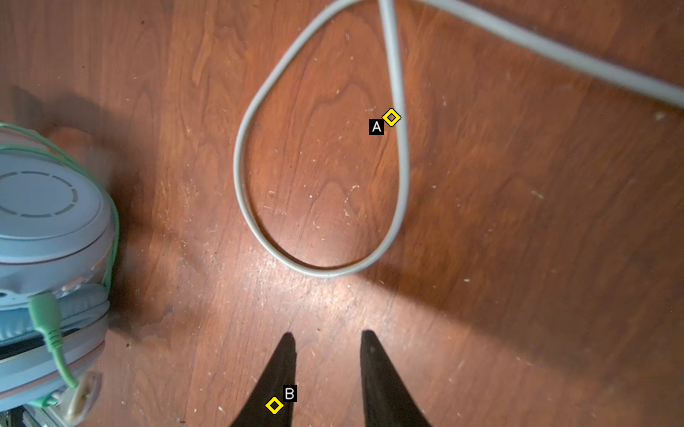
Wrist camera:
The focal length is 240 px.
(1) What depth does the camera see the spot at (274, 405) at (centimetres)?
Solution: 6.1 cm.
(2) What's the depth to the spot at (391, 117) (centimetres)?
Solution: 11.1 cm.
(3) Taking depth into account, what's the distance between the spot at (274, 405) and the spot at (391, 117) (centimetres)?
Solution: 10.8 cm.
